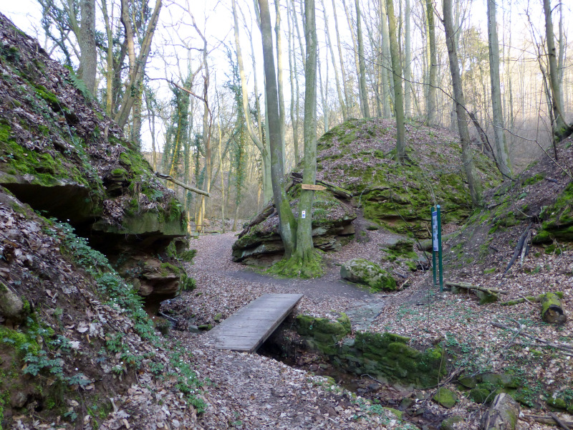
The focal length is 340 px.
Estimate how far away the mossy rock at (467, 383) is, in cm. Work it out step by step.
Opposite edges: (458, 378), (476, 384)
Real span ≈ 25.9 cm
Span in the image = √((476 - 458)² + (384 - 378)²) = 19 px
Distance from the camera = focal length · real span / span in the image = 340 · 25.9 / 19 = 463.5 cm
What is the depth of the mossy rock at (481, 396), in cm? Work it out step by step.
Opposite edges: (469, 394), (491, 394)
Real span ≈ 29.5 cm
Span in the image = 491 - 469 = 22 px
Distance from the camera = focal length · real span / span in the image = 340 · 29.5 / 22 = 455.9 cm
